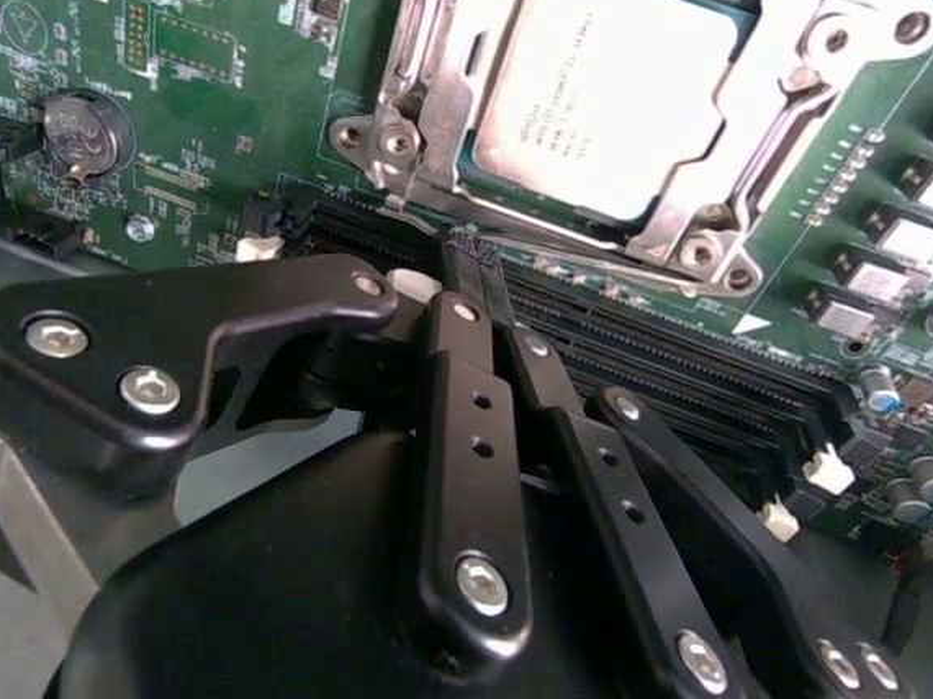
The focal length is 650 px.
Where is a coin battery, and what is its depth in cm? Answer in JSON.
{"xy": [85, 135], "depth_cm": 16.0}
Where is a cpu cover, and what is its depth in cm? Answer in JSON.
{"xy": [711, 226], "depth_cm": 13.7}
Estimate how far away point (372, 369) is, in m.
0.113
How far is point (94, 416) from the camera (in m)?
0.066
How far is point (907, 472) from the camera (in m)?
0.162
